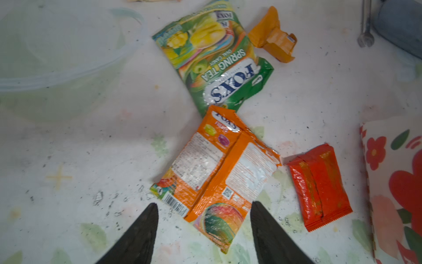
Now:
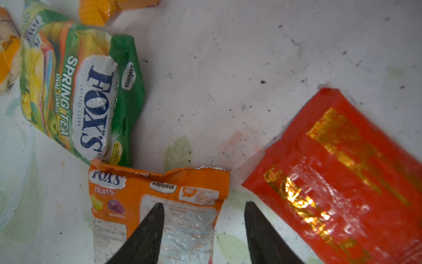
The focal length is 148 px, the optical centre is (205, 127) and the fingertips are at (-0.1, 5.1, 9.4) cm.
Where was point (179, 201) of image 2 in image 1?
[266, 155]
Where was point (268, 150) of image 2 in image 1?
[299, 155]
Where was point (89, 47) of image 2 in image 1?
[251, 54]
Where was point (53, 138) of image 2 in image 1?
[182, 72]
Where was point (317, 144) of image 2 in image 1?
[323, 160]
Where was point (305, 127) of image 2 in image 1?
[319, 153]
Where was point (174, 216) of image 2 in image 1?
[262, 160]
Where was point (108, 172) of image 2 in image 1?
[228, 119]
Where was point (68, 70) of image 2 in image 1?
[238, 54]
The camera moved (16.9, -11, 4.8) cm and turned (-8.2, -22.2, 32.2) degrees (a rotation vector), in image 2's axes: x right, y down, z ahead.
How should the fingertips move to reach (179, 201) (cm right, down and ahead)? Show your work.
Same point in image 1: (266, 155)
Lens distortion: small
Without the rotation = (266, 155) rotated by (8.2, 22.2, -32.2) degrees = (349, 72)
Shift in x = 349 - 179 = 170 px
Pixels from centre = 349 - 205 = 144 px
Depth = (focal length · move right - pixels from centre · move ahead) / shift = (148 · 16.9 - 144 · 4.8) / 170 = (2501.2 - 691.2) / 170 = 1810 / 170 = 10.6 cm
Right of the camera ≈ -1.9 cm
Down from the camera ≈ 5.0 cm
From the fingertips = (right, down, depth) - fingertips = (-1.9, 5.0, 10.6) - (-0.1, 5.1, 9.4) = (-1.8, -0.1, 1.2) cm
Between the fingers? maybe
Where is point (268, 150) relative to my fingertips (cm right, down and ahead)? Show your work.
Same point in image 1: (299, 155)
Lens distortion: small
Without the rotation = (299, 155) rotated by (8.2, 22.2, -32.2) degrees = (406, 41)
Shift in x = 406 - 268 = 138 px
Pixels from centre = 406 - 205 = 201 px
Depth = (focal length · move right - pixels from centre · move ahead) / shift = (148 · 16.9 - 201 · 4.8) / 138 = (2501.2 - 964.8) / 138 = 1536.4 / 138 = 11.1 cm
Right of the camera = (x - centre x) · depth / focal length = (268 - 205) · 11.1 / 148 = 4.7 cm
Down from the camera = (y - centre y) · depth / focal length = (150 - 127) · 11.1 / 148 = 1.7 cm
From the fingertips = (right, down, depth) - fingertips = (4.7, 1.7, 11.1) - (-0.1, 5.1, 9.4) = (4.8, -3.4, 1.7) cm
Between the fingers? no
